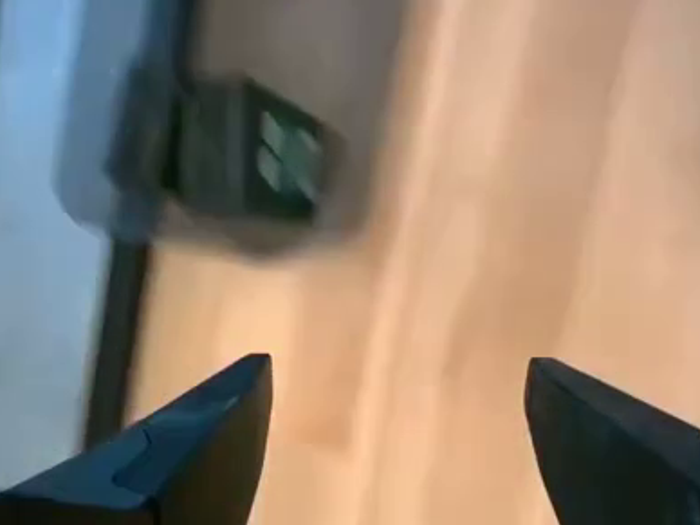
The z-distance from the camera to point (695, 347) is 26.1 cm.
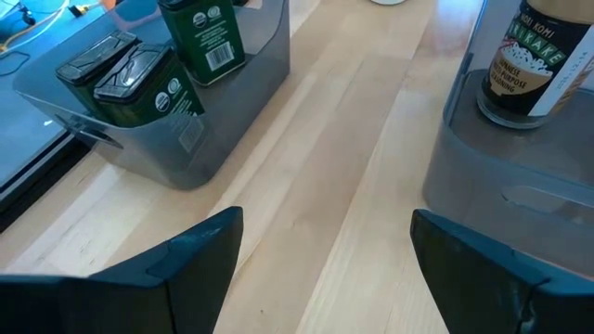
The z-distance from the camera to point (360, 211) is 21.6 cm.
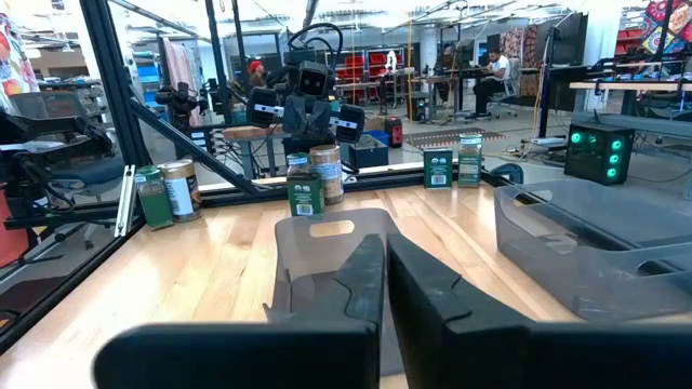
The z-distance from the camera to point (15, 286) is 46.5 cm.
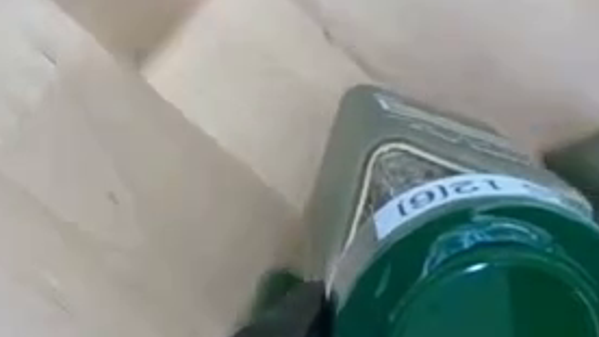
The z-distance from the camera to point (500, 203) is 9.0 cm.
